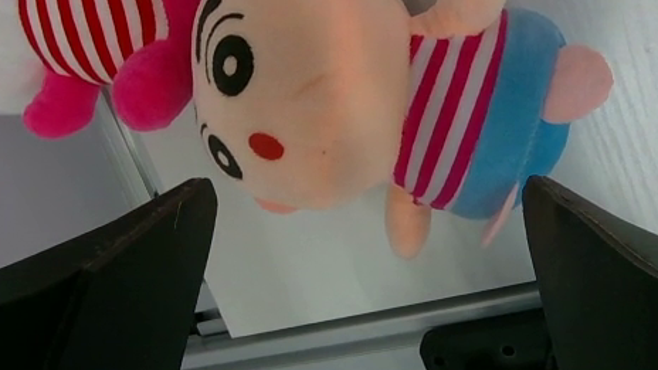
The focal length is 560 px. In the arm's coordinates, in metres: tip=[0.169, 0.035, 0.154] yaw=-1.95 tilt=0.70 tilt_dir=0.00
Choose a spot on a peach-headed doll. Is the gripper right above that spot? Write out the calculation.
Peach-headed doll: pixel (332, 97)
Where the gripper would land: (423, 128)
Offset right in the image: about -0.028 m
Offset up in the image: about 0.015 m
Image right, in the arm's axes = (cos(yaw), sin(yaw)) = (cos(-1.95), sin(-1.95)) = (-0.370, -0.929)
Image up, in the arm's axes = (-sin(yaw), cos(yaw)) = (0.929, -0.370)
Move = offset right * image right + offset up * image up = -0.028 * (-0.370, -0.929) + 0.015 * (0.929, -0.370) = (0.024, 0.020) m
New position = tip + move = (0.169, 0.035) + (0.024, 0.020) = (0.193, 0.055) m
Distance to move = sqrt(0.024^2 + 0.020^2) = 0.031 m
Lined up (within 0.02 m)? 0.031 >= 0.02, so no
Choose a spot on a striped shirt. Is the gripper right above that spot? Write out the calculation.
Striped shirt: pixel (87, 16)
Where the gripper would land: (423, 128)
Offset right in the image: about -0.164 m
Offset up in the image: about 0.041 m
Image right, in the arm's axes = (cos(yaw), sin(yaw)) = (cos(-1.95), sin(-1.95)) = (-0.370, -0.929)
Image up, in the arm's axes = (-sin(yaw), cos(yaw)) = (0.929, -0.370)
Move = offset right * image right + offset up * image up = -0.164 * (-0.370, -0.929) + 0.041 * (0.929, -0.370) = (0.099, 0.137) m
New position = tip + move = (0.169, 0.035) + (0.099, 0.137) = (0.268, 0.172) m
Distance to move = sqrt(0.099^2 + 0.137^2) = 0.169 m
Lined up (within 0.02 m)? 0.169 >= 0.02, so no
